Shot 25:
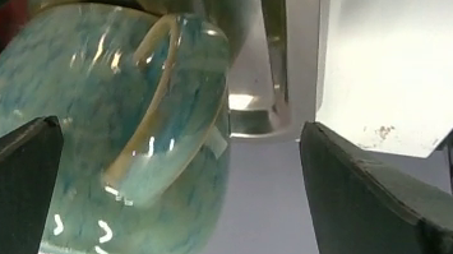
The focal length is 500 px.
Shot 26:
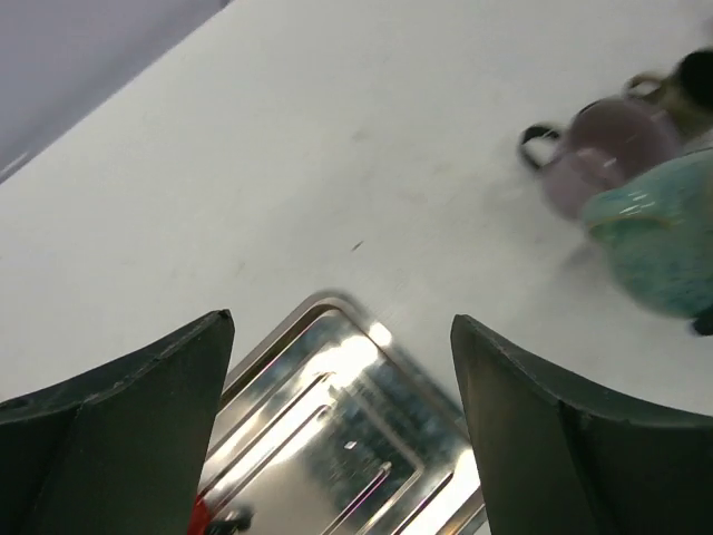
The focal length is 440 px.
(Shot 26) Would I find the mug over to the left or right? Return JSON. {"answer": "right"}
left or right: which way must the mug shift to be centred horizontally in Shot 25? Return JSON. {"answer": "right"}
